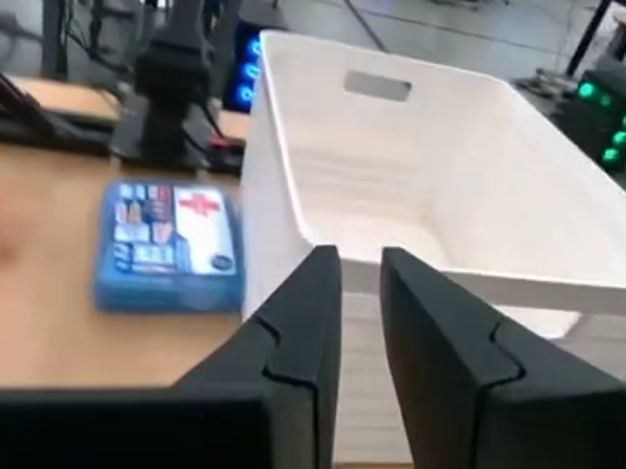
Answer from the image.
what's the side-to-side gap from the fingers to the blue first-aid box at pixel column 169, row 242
left by 14.6 centimeters
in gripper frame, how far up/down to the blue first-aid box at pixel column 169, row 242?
down by 18.5 centimeters
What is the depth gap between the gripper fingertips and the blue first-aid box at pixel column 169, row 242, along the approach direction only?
37.6 centimeters
